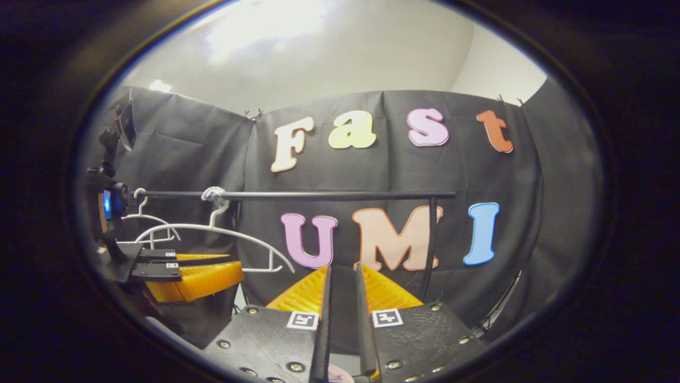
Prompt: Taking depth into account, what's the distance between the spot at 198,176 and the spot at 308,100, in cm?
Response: 83.7 centimetres.

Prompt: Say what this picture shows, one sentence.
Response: It's a wide-angle gripper camera view of white hangers on a dark rack, in front of a black cloth with colorful letters spelling "Fast UMI".

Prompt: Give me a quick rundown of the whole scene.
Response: A fisheye view shows a gripper with yellow-orange fingers at the bottom and a second similar gripper on the left. White items hang from a dark horizontal bar, and black fabric covers the space behind it. Big colorful letters are fixed to the fabric in two rows.

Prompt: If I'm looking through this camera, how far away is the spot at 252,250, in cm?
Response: 83.6 centimetres.

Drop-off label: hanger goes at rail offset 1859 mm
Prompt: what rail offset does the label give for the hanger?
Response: The label gives a rail offset of 1859 mm.

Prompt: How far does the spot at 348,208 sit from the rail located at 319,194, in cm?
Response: 40.5 centimetres.

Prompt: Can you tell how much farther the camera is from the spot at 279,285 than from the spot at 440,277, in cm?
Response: 21.7 centimetres.

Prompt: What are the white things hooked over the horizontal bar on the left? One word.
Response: Hangers

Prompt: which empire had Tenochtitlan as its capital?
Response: Tenochtitlan was the capital of the Aztec Empire.

